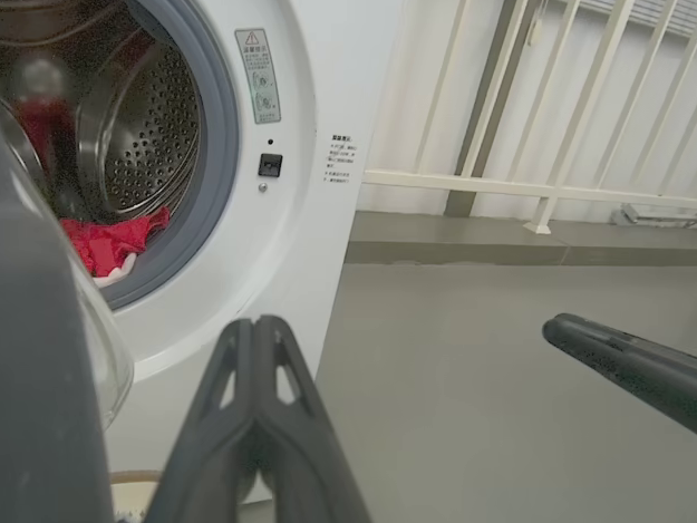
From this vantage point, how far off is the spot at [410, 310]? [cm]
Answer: I'd say 120.5 cm.
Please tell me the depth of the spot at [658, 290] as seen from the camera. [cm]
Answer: It's roughly 161.9 cm from the lens.
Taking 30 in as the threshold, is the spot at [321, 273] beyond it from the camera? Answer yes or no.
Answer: No.
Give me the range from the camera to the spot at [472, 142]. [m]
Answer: Roughly 1.363 m.
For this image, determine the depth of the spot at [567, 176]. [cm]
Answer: I'd estimate 148.8 cm.
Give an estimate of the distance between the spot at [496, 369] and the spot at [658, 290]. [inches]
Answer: Roughly 31.2 in.
